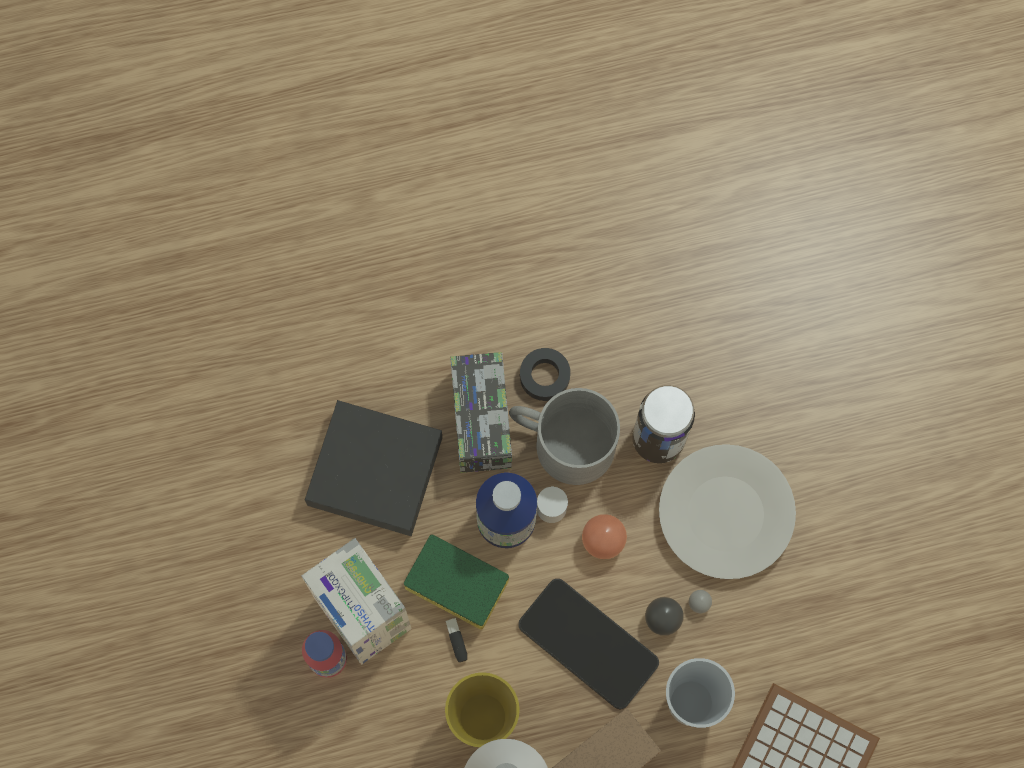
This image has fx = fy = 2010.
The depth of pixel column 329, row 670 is 2.18 metres.
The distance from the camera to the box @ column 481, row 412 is 2.24 metres.
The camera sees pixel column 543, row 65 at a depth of 2.42 metres.
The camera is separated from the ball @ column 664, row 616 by 2.21 metres.
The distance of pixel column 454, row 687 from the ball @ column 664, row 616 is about 0.25 metres.
